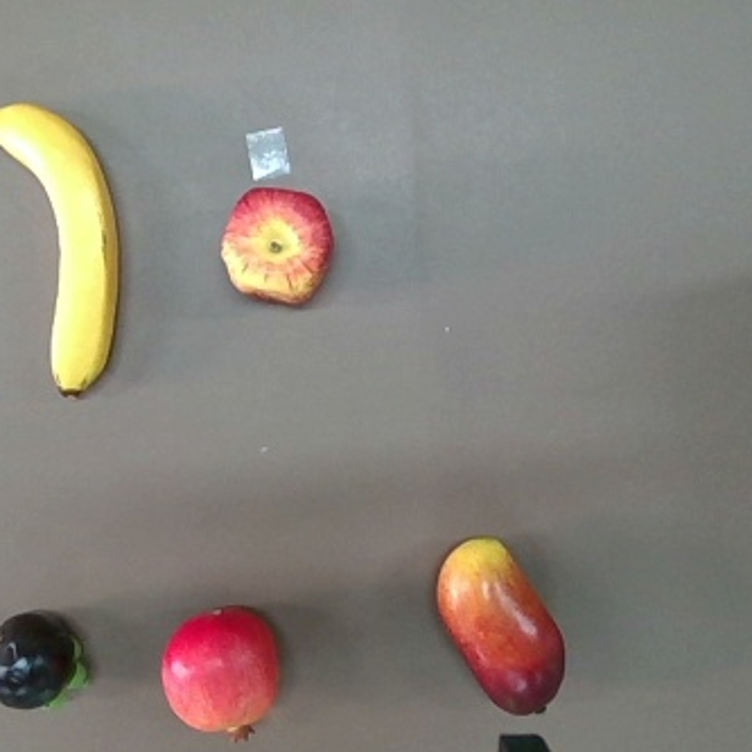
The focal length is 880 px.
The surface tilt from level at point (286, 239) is 4°.
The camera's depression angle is 84°.
